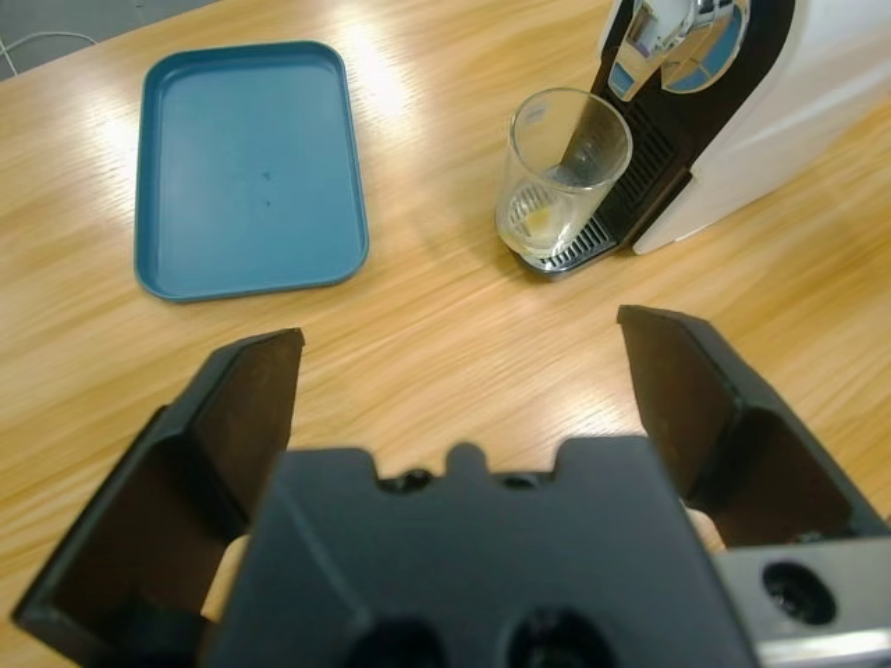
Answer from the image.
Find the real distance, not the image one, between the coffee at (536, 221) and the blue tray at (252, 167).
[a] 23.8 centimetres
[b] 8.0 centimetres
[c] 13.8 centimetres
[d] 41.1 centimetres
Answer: [a] 23.8 centimetres
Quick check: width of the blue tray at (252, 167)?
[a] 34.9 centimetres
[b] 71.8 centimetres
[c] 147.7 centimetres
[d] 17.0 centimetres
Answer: [d] 17.0 centimetres
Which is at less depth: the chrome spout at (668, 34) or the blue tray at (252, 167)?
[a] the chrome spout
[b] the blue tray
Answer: [a] the chrome spout
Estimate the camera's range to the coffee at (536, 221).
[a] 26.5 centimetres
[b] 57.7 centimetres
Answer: [a] 26.5 centimetres
